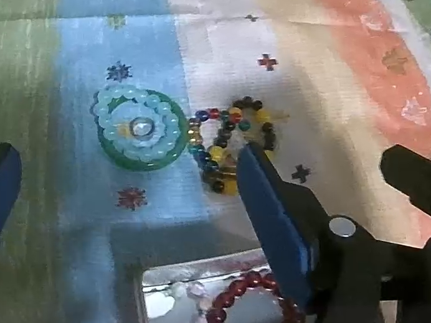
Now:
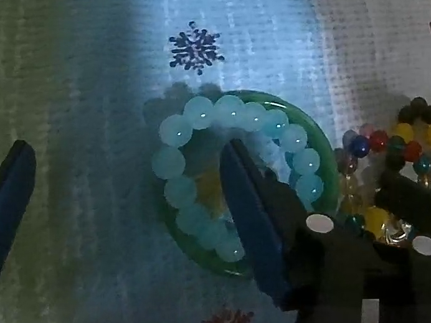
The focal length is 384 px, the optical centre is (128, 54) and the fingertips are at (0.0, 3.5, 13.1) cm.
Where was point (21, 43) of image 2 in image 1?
[38, 67]
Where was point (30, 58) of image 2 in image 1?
[42, 73]
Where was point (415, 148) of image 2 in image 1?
[238, 117]
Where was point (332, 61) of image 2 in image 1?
[190, 78]
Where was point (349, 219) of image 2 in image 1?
[196, 151]
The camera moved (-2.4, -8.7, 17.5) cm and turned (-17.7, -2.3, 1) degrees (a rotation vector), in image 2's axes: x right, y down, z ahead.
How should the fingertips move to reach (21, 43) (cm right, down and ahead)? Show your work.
Same point in image 1: (38, 67)
Lens distortion: small
With the camera's turn undone = (38, 67) rotated by (17.7, 2.3, -1) degrees = (50, -52)
Parallax in y = -52 - 43 = -95 px
Pixels from centre = -52 - 54 = -106 px
Depth = (focal length · move down - pixels from centre · move ahead) / parallax = (384 · (-8.7) - (-106) · 17.5) / (-95) = (-3340.8 - (-1855)) / (-95) = -1485.8 / (-95) = 15.6 cm
Right of the camera ≈ -4.5 cm
Down from the camera ≈ -0.4 cm
Offset = (right, down, depth) - fingertips = (-4.5, -0.4, 15.6) - (0.0, 3.5, 13.1) = (-4.5, -3.9, 2.5) cm
Would closing now pinch that exact spot? no
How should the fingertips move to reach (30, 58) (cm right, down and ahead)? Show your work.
Same point in image 1: (42, 73)
Lens distortion: small
With the camera's turn undone = (42, 73) rotated by (17.7, 2.3, -1) degrees = (55, -46)
Parallax in y = -46 - 58 = -104 px
Pixels from centre = -46 - 54 = -100 px
Depth = (focal length · move down - pixels from centre · move ahead) / parallax = (384 · (-8.7) - (-100) · 17.5) / (-104) = (-3340.8 - (-1750)) / (-104) = -1590.8 / (-104) = 15.3 cm
Right of the camera = (x - centre x) · depth / focal length = (30 - 128) · 15.3 / 384 = -3.9 cm
Down from the camera = (y - centre y) · depth / focal length = (58 - 54) · 15.3 / 384 = 0.2 cm
Offset = (right, down, depth) - fingertips = (-3.9, 0.2, 15.3) - (0.0, 3.5, 13.1) = (-3.9, -3.3, 2.2) cm
Would closing now pinch that exact spot? no
